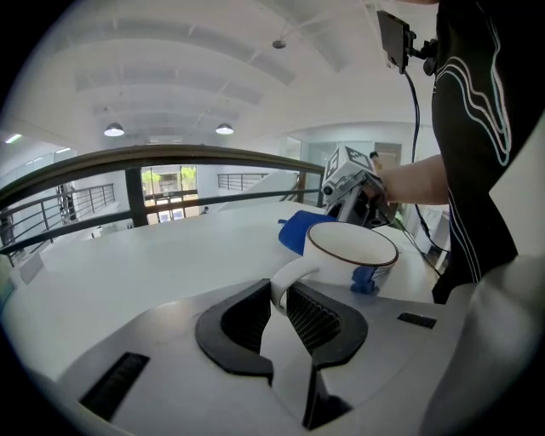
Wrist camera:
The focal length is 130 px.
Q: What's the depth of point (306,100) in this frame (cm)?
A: It's roughly 275.0 centimetres from the lens.
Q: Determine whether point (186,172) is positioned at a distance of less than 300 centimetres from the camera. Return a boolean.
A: False
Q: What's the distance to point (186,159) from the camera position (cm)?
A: About 43.2 centimetres.
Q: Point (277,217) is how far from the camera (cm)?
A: That's 47.8 centimetres.
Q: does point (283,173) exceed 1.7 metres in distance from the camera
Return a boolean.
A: True
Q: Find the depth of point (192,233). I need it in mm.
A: Estimated at 305 millimetres.
